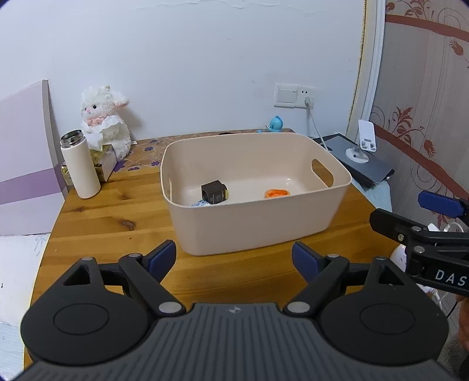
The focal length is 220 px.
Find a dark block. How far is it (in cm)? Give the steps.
Location: (214, 192)
Edge pixels: (201, 197), (226, 188)
Size in the image = sqrt((226 - 201)**2 + (197 - 188)**2) = 27 px
Physical size ~ 5.6 cm
Distance = focal length * physical size / size in the image = 220 * 5.6 / 27 = 45.6 cm
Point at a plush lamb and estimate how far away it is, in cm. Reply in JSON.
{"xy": [105, 117], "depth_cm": 51.9}
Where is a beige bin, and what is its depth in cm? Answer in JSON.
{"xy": [254, 223], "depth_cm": 30.4}
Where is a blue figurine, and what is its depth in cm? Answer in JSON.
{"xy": [275, 123], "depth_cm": 72.0}
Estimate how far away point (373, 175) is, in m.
0.671
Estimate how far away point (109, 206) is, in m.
0.429
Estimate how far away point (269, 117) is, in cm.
79.4
